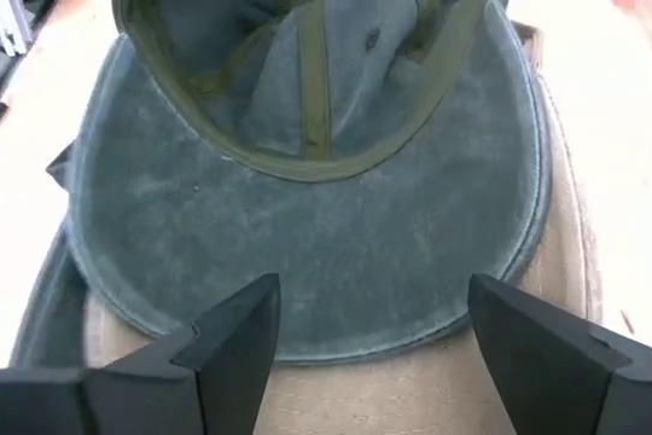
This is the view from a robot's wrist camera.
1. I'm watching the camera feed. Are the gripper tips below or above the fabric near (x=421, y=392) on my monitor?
The gripper tips appear above the fabric near (x=421, y=392) in the image.
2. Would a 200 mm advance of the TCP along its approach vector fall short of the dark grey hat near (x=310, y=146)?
no
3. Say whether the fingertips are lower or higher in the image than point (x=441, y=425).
In the image, the fingertips appear higher than point (x=441, y=425).
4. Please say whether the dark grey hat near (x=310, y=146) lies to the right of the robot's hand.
no
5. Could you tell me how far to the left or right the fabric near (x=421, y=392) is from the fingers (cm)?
1.5 cm to the right, more or less.
